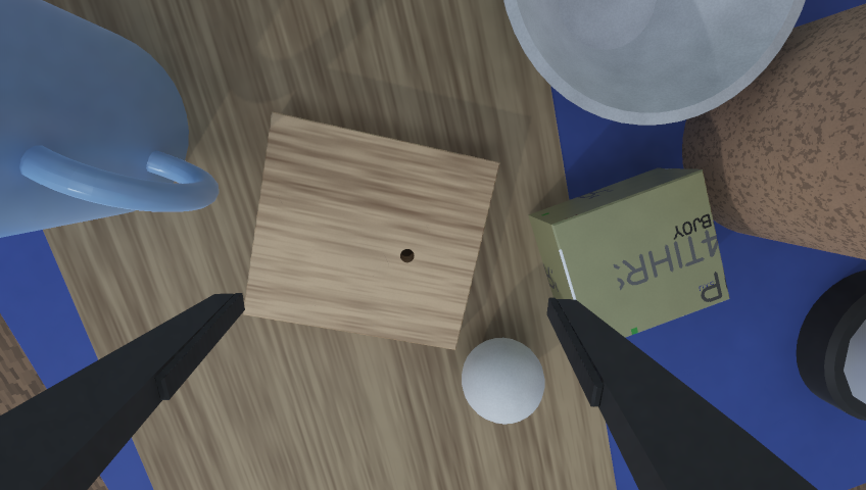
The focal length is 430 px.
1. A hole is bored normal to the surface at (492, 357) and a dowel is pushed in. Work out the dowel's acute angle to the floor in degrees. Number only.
26
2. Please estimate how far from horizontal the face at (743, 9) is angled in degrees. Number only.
52
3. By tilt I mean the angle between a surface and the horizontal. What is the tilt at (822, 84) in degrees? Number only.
90
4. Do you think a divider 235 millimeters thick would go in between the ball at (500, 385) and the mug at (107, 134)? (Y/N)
N
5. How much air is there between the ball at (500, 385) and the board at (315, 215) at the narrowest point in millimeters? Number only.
7
